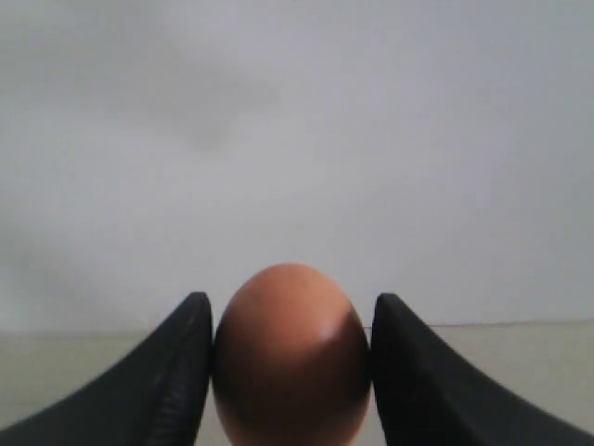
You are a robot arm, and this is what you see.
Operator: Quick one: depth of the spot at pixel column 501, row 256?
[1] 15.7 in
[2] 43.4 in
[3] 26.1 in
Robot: [1]
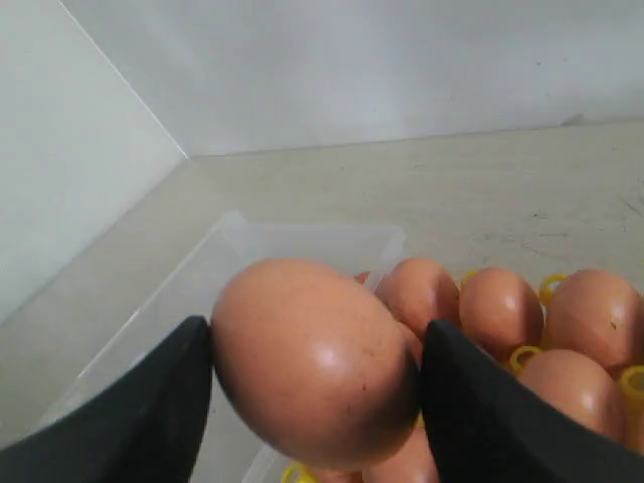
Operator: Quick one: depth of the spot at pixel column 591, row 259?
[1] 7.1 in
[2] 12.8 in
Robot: [2]
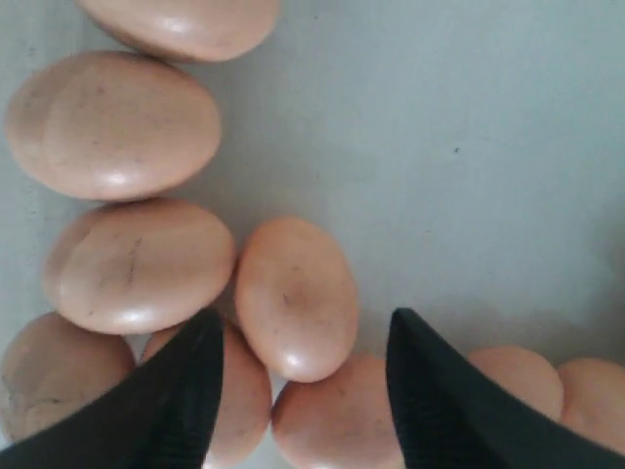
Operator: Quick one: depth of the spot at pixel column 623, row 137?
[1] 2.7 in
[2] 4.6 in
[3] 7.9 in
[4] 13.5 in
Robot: [3]
